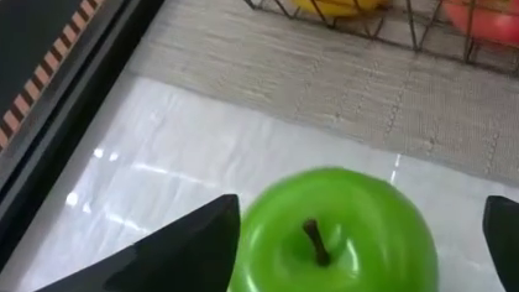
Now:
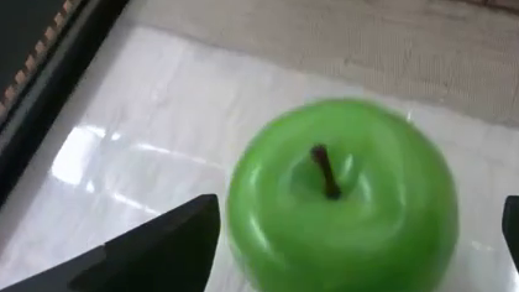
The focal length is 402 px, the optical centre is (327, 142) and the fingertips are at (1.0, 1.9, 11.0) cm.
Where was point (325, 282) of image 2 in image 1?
out of view
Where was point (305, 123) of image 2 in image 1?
[299, 192]
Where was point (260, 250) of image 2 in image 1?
out of view
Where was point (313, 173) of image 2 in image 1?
[304, 243]
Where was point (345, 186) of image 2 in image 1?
[334, 252]
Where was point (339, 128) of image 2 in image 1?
[328, 200]
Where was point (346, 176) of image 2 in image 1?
[335, 243]
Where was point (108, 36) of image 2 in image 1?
[113, 86]
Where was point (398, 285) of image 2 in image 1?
out of view
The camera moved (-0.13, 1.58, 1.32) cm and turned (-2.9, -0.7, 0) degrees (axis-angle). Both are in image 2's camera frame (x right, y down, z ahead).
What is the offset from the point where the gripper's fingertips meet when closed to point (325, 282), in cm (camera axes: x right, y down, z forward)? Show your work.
In image 1: out of view, so can't triangulate
Estimated depth ~ 10.7 cm
Right of the camera = (x - centre x) * depth / focal length = (325 - 327) * 10.7 / 402 = -0.1 cm
Down from the camera = (y - centre y) * depth / focal length = (282 - 142) * 10.7 / 402 = 3.7 cm
From the fingertips = (right, down, depth) - fingertips = (-0.1, 3.7, 10.7) - (1.0, 1.9, 11.0) = (-1.1, 1.8, -0.3) cm
Between the fingers? maybe
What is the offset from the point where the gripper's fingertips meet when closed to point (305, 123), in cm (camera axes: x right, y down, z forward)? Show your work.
In image 1: (299, 192)
Lens distortion: small
Without the rotation = (299, 192) rotated by (2.9, 0.7, 0) degrees = (304, 171)
Disparity in y = 171 - 123 = 48 px
Pixels from centre = 171 - 142 = 29 px
Depth = (focal length * move down - pixels from centre * move ahead) / disparity = (402 * 1.58 - 29 * 1.32) / 48 = (635.16 - 38.28) / 48 = 596.88 / 48 = 12.4 cm
Right of the camera = (x - centre x) * depth / focal length = (305 - 327) * 12.4 / 402 = -0.7 cm
Down from the camera = (y - centre y) * depth / focal length = (123 - 142) * 12.4 / 402 = -0.6 cm
From the fingertips = (right, down, depth) - fingertips = (-0.7, -0.6, 12.4) - (1.0, 1.9, 11.0) = (-1.7, -2.5, 1.4) cm
Between the fingers? no
